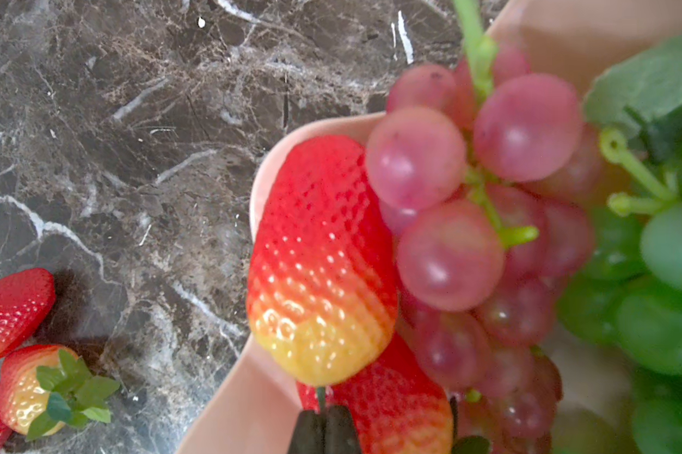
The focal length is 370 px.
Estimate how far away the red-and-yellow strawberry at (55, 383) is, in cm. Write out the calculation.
True size ≈ 3.9 cm
Opposite edges: (46, 344), (64, 423)
Size in pixels = √((64 - 46)² + (423 - 344)²) = 81 px
Depth = focal length × true size / size in pixels = 370 × 3.9 / 81 = 17.8 cm
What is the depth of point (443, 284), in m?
0.06
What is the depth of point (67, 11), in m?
0.25
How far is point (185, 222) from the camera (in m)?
0.20
